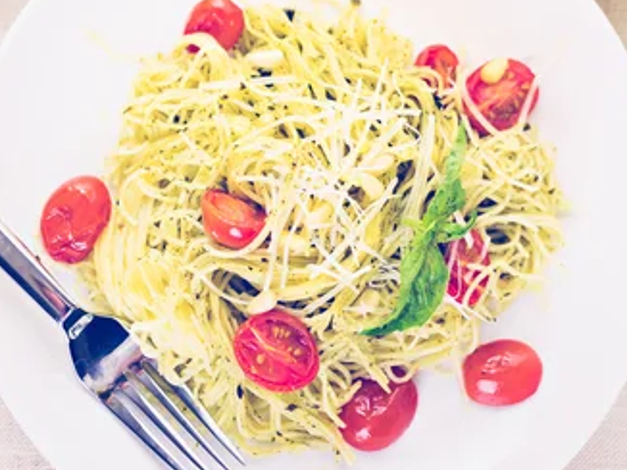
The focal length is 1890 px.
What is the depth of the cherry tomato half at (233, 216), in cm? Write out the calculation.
Edges: (201, 219), (266, 219)
True size ≈ 2.2 cm
Size in the image = 266 - 201 = 65 px
Depth = focal length × true size / size in the image = 1890 × 2.2 / 65 = 64.0 cm
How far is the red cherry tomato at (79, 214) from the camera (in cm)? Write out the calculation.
Edges: (76, 177), (76, 264)
True size ≈ 3.1 cm
Size in the image = 264 - 177 = 87 px
Depth = focal length × true size / size in the image = 1890 × 3.1 / 87 = 67.3 cm
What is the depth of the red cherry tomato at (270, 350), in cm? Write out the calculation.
Edges: (233, 351), (318, 351)
True size ≈ 3.0 cm
Size in the image = 318 - 233 = 85 px
Depth = focal length × true size / size in the image = 1890 × 3.0 / 85 = 66.7 cm
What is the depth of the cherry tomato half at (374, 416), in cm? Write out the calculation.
Edges: (339, 415), (415, 415)
True size ≈ 2.7 cm
Size in the image = 415 - 339 = 76 px
Depth = focal length × true size / size in the image = 1890 × 2.7 / 76 = 67.1 cm
